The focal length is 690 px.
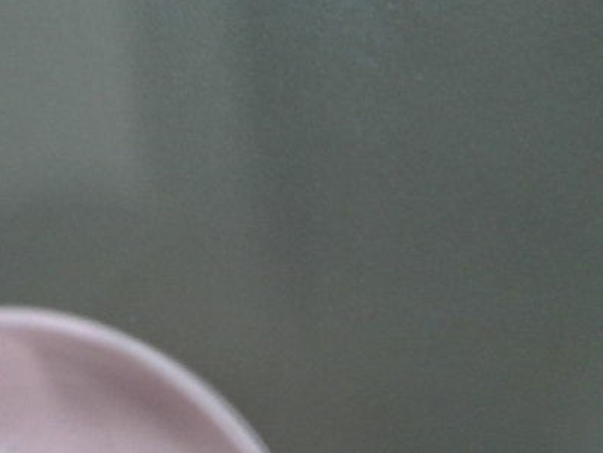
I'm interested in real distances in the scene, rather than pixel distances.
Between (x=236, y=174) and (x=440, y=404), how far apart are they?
3.17 inches

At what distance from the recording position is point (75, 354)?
17.8cm

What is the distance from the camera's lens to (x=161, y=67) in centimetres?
18.6

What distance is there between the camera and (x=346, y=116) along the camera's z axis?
18.2 cm

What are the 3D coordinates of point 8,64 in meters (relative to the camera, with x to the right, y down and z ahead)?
(-0.083, -0.046, 0.190)

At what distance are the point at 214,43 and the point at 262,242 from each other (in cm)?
5.5

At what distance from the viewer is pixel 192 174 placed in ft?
0.608

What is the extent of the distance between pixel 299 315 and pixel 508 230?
0.190 ft

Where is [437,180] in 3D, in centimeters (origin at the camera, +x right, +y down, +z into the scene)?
(3.5, -1.2, 18.0)

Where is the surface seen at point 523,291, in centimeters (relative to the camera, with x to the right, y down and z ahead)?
(5.6, 1.7, 17.8)

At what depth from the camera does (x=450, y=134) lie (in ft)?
0.589

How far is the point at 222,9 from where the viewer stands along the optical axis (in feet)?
0.606

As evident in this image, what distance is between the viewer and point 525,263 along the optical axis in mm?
178

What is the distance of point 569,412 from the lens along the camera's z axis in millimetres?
177

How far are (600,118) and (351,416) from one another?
3.89 inches

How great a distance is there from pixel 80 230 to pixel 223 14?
0.071m

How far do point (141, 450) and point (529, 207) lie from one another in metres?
0.120

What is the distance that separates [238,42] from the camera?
18.4 centimetres
